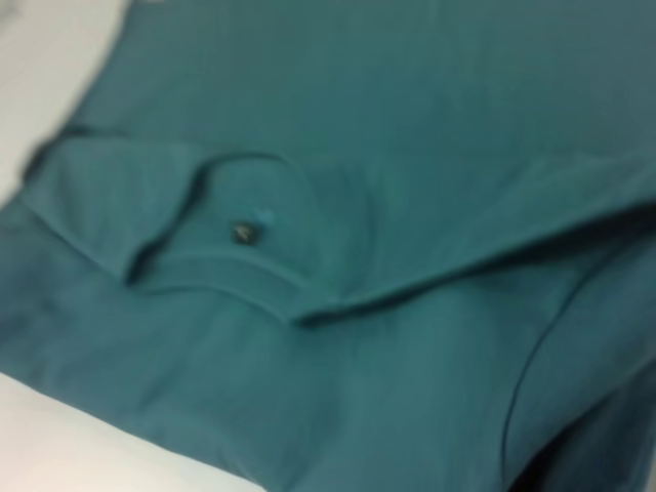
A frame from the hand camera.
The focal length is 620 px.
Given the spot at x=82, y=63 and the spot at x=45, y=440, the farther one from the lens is the spot at x=82, y=63.
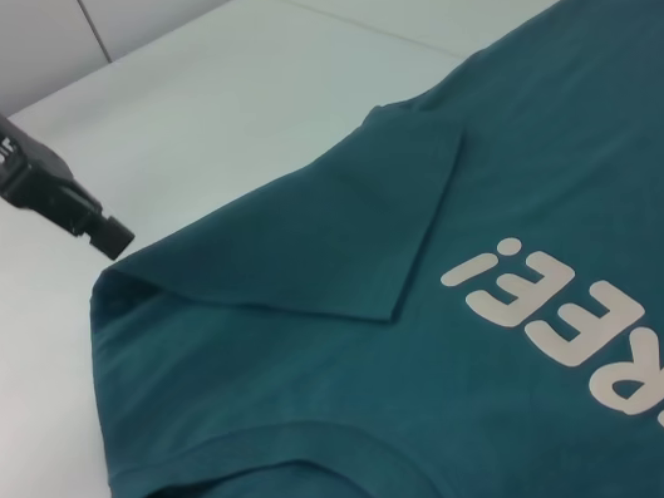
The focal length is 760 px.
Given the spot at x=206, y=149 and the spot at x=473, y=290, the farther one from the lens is the spot at x=206, y=149.
